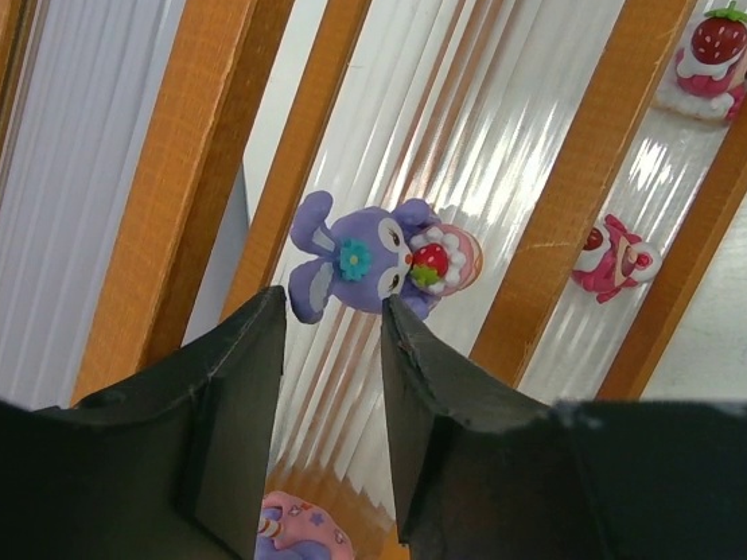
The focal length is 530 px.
- If a finger tracing straight across the picture must touch the small purple bear toy at x=376, y=253 before the pink toy at x=615, y=260, does it start from the right or left?
= left
- If the robot pushed the pink toy at x=615, y=260 sideways toward the small purple bear toy at x=376, y=253, would it push to the left or right, as seen by the camera?
= left
- After exchanging the positions of the pink toy at x=615, y=260 and the small purple bear toy at x=376, y=253, would the camera see the small purple bear toy at x=376, y=253 as the more distant of the two?
= yes
